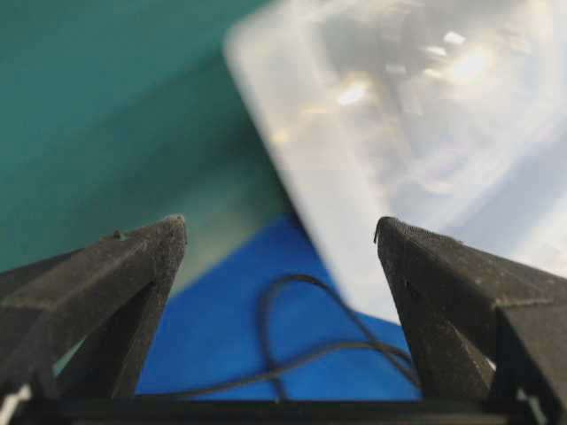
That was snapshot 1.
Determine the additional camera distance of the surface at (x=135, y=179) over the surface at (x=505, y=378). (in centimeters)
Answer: Roughly 21.1 cm
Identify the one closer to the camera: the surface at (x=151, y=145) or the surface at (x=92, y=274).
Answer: The surface at (x=92, y=274)
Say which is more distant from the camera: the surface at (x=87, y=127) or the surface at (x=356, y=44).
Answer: The surface at (x=356, y=44)
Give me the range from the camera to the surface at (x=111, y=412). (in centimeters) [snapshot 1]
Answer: Roughly 8.6 cm
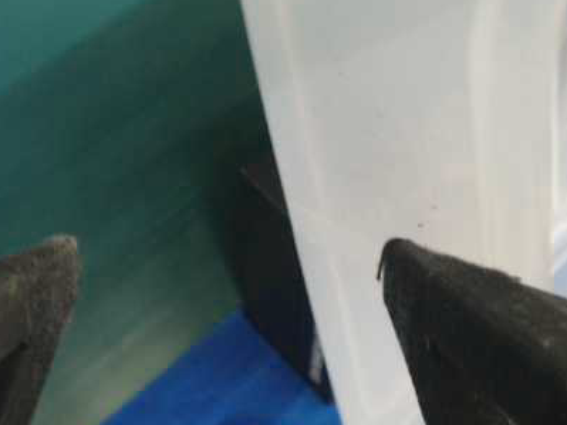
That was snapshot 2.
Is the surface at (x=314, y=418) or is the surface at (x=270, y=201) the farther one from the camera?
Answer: The surface at (x=314, y=418)
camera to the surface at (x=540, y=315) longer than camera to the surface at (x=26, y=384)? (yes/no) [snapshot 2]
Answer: No
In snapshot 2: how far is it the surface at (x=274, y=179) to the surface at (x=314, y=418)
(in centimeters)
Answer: Roughly 10.3 cm
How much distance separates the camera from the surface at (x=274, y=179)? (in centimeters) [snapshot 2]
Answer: Roughly 26.5 cm
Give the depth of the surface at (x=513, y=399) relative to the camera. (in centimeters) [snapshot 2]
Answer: Roughly 10.9 cm
